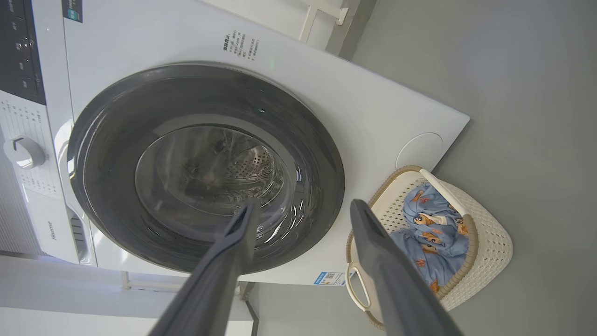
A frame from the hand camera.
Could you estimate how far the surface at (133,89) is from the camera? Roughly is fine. 0.29 meters or so.
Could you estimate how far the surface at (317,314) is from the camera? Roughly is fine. 0.85 meters or so.
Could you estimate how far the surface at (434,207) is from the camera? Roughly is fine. 0.40 meters or so.
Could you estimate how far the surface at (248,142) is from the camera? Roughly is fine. 0.44 meters or so.
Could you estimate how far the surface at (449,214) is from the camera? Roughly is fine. 0.39 meters or so.
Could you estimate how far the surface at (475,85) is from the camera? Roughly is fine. 0.48 meters or so.
